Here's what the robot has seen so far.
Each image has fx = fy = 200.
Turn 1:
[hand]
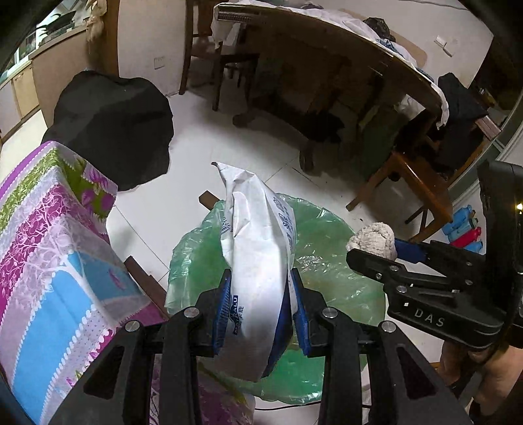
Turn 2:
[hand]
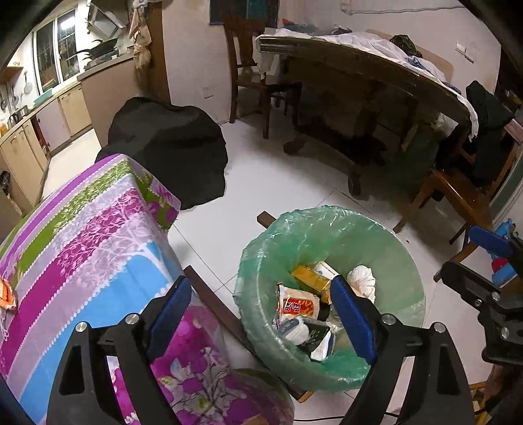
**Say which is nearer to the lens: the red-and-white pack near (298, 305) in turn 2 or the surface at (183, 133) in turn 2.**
The red-and-white pack near (298, 305) in turn 2.

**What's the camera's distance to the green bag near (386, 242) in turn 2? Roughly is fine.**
Approx. 271 millimeters.

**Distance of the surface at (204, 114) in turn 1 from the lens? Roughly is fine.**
Approx. 1154 millimeters.

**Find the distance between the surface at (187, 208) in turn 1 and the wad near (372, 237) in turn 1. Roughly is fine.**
Approx. 745 millimeters.

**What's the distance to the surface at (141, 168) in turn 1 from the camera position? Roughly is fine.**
Approx. 788 millimeters.

